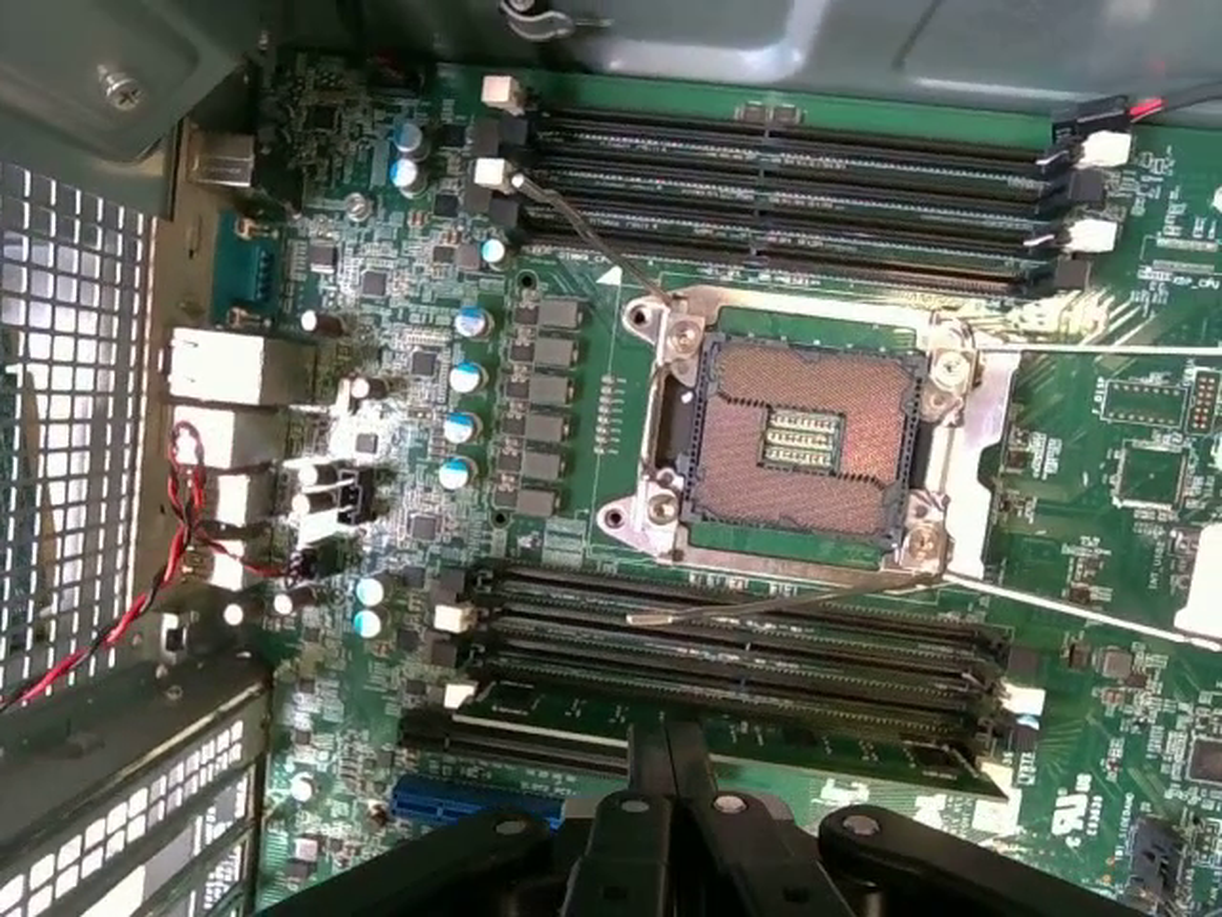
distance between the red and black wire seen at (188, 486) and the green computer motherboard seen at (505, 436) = 0.086 m.
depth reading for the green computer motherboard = 0.210 m.
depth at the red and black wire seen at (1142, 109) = 0.179 m.
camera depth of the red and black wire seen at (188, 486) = 0.200 m.
